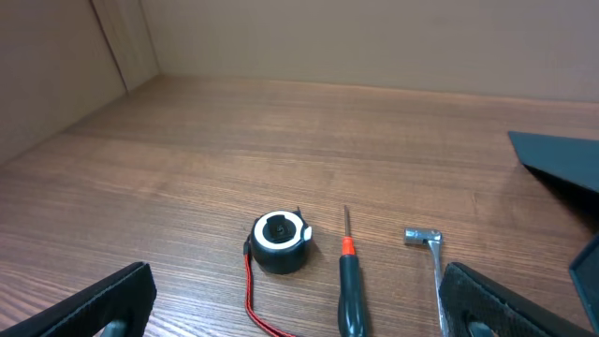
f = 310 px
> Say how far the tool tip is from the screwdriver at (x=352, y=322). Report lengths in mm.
151
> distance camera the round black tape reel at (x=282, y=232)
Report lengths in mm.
270
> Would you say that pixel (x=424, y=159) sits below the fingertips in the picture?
no
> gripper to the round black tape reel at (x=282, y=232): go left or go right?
left
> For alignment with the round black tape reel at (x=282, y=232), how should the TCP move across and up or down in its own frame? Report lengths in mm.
left by 16, down by 97
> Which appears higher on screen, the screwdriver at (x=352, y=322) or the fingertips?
the fingertips
